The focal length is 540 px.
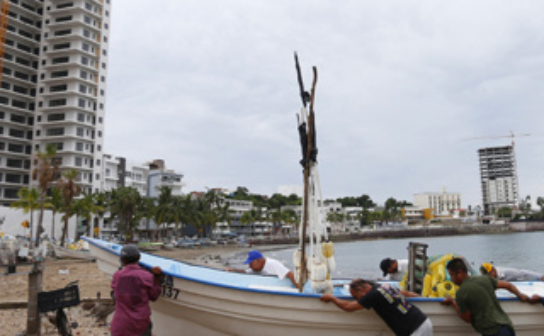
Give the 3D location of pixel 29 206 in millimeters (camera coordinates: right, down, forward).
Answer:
(-27180, 4248, 65591)

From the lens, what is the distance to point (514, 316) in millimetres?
7203

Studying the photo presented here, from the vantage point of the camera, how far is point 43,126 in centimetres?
8201

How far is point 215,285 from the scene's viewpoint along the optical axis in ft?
24.2

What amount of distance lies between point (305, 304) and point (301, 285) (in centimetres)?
168

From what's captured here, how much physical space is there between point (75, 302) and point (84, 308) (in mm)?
7602

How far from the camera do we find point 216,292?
746 cm

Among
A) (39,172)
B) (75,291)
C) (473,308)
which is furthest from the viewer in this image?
(39,172)

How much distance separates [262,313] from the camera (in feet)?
24.2

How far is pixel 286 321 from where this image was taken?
7.36m

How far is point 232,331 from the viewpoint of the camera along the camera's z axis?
7.65m

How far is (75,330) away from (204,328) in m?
6.85

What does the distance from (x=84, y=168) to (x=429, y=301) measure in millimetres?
78886

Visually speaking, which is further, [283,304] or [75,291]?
[75,291]

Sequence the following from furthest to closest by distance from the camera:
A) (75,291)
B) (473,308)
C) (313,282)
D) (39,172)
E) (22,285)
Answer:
(39,172) → (22,285) → (75,291) → (313,282) → (473,308)

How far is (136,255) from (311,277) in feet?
8.57

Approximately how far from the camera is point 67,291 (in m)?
10.1

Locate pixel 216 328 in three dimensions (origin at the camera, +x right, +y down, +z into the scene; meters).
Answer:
(-0.73, 2.21, 7.72)

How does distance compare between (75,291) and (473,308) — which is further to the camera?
(75,291)

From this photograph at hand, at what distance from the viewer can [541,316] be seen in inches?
285

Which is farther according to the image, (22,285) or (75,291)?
(22,285)

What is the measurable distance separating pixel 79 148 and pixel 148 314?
78.6 meters

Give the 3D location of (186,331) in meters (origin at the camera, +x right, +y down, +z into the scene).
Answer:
(-1.17, 2.31, 7.96)
